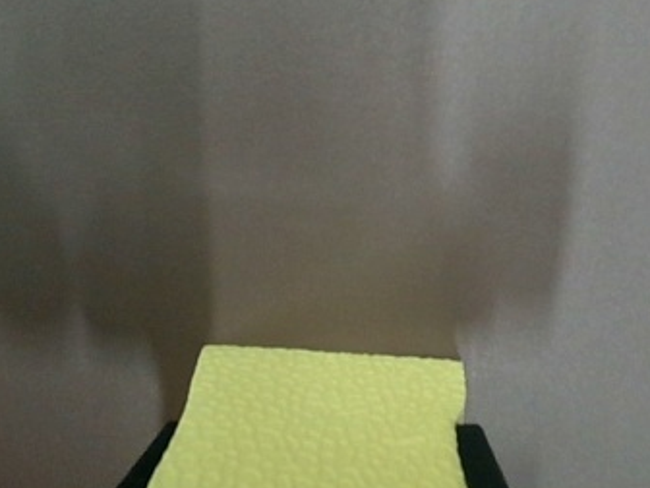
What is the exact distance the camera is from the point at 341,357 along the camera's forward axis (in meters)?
0.171

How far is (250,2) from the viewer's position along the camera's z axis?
15.2cm

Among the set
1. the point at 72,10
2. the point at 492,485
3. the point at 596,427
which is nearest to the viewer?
the point at 492,485

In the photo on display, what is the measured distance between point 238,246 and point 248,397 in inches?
1.33

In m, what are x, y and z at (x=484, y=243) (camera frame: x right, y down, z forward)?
(0.036, 0.000, 0.166)

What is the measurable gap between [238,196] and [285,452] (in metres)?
0.056

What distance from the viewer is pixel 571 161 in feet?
0.523

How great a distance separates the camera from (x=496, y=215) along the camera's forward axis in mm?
164

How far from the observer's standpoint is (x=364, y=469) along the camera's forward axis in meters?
0.133

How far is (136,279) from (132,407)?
3.2cm

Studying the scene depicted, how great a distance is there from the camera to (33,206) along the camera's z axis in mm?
167

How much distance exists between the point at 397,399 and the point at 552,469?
55 mm

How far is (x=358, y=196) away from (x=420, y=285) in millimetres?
25

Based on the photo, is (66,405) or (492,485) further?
(66,405)

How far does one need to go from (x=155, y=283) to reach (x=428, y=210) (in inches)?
2.48

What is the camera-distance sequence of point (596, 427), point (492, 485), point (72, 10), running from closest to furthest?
point (492, 485)
point (72, 10)
point (596, 427)

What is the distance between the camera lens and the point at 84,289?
6.78 inches

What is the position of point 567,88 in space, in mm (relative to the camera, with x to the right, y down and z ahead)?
(51, -33, 155)

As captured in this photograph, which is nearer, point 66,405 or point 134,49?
point 134,49

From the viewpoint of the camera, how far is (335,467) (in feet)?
0.437

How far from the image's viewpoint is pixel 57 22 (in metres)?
0.154

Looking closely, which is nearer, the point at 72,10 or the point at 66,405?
the point at 72,10

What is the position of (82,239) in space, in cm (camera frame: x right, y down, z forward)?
(-5.3, -0.1, 16.8)
